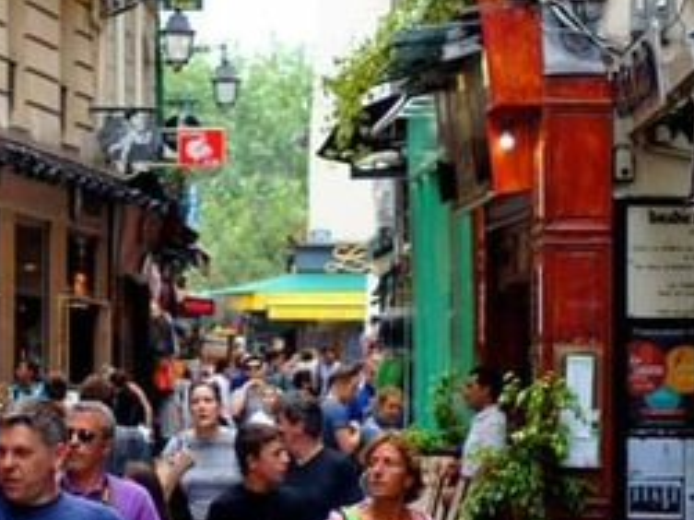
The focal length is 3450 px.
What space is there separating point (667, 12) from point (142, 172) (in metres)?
32.5

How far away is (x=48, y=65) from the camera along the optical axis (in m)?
47.2

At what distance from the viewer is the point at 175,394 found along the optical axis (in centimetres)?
4527

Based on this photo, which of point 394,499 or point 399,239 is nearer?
point 394,499

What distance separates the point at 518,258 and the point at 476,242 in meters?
2.20

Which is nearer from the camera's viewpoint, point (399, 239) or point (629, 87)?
point (629, 87)

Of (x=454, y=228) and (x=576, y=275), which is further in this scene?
(x=454, y=228)

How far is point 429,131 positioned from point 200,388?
39.8ft

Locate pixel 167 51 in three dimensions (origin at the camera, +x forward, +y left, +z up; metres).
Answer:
(57.59, 3.00, 3.49)

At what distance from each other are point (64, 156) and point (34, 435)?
1501 inches

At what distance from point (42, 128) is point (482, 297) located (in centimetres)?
2178

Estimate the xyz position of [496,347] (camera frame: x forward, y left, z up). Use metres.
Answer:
(25.38, -1.10, -0.64)

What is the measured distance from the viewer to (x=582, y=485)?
20135mm

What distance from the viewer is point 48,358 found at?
154 ft

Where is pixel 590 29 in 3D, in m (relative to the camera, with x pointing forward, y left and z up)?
(21.29, -1.50, 1.42)

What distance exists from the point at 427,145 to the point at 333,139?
1832 millimetres

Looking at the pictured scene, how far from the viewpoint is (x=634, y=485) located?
806 inches

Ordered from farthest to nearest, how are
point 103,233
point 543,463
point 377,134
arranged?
point 103,233, point 377,134, point 543,463

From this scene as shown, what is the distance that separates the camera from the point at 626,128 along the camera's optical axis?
20673 mm

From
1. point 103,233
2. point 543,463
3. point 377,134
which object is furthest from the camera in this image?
point 103,233

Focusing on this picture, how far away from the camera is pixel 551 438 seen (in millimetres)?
19956

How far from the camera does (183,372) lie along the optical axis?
58.6 m

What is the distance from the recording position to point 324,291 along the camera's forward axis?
6552 cm
